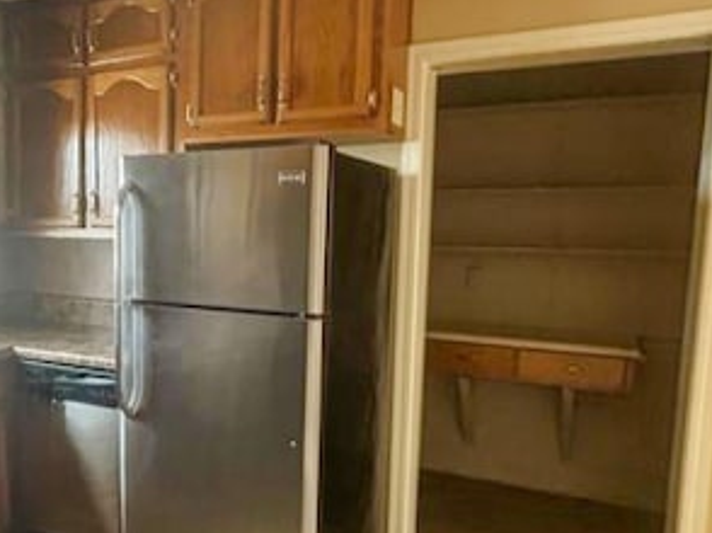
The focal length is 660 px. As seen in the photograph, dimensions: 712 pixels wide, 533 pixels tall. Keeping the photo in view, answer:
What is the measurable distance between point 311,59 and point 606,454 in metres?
2.45

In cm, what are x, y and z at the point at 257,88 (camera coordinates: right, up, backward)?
(-37, 64, -238)

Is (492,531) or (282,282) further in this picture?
(492,531)

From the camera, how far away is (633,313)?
350cm

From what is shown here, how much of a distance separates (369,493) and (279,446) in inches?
22.8

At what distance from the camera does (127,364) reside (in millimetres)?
2092

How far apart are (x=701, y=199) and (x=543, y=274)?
124 centimetres

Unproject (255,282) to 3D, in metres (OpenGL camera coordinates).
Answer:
(-0.31, -0.05, -1.95)

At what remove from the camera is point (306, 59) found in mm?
2325

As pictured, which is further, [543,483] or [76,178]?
[543,483]

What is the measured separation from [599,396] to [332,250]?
6.96 ft

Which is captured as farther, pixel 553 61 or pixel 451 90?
pixel 451 90

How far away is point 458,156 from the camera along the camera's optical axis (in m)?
3.74

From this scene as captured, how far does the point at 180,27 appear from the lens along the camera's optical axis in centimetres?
250

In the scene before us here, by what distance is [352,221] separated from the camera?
2.09 metres

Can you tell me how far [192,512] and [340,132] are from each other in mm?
1384

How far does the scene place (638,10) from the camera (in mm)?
2377

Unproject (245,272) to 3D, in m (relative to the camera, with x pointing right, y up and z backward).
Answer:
(-0.35, -0.02, -1.95)

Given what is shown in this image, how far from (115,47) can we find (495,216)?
2.09 meters

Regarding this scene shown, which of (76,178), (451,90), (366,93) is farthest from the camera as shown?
(451,90)

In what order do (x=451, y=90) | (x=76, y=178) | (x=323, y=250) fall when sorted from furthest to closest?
(x=451, y=90) > (x=76, y=178) > (x=323, y=250)

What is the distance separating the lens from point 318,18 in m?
2.32

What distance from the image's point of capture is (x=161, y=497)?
2097 millimetres
